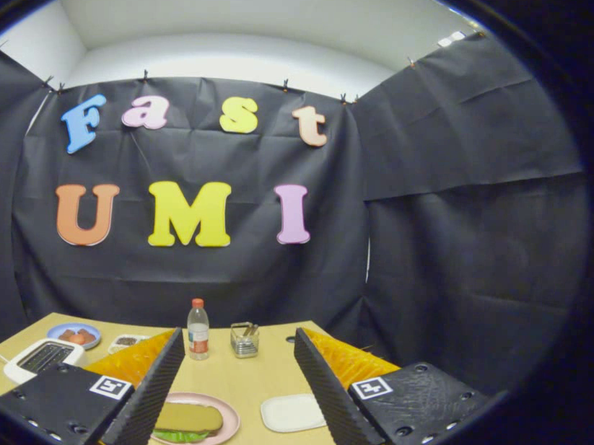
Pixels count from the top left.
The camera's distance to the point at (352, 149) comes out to 49.1 in.
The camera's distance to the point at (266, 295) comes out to 40.1 in.
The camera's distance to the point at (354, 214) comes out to 46.7 in.
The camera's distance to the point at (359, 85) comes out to 55.6 in.
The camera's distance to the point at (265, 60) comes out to 46.2 in.
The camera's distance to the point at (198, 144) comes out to 37.6 in.
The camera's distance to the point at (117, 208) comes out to 30.2 in.
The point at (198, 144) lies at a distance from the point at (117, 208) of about 19.6 in.
